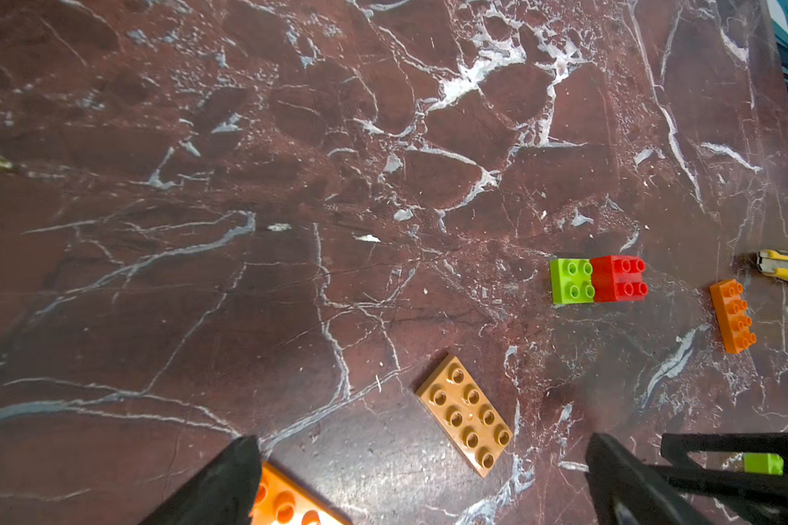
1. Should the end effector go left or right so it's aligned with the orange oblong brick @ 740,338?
Hmm, right.
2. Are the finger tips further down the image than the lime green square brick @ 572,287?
Yes.
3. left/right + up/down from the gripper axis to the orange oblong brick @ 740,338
It's 13 inches to the right and 5 inches down in the gripper's frame.
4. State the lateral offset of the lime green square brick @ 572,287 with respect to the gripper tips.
Best guess: 4 inches to the right.
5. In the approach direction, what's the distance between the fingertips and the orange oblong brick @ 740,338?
8 inches or so.
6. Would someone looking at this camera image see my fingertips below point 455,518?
No.
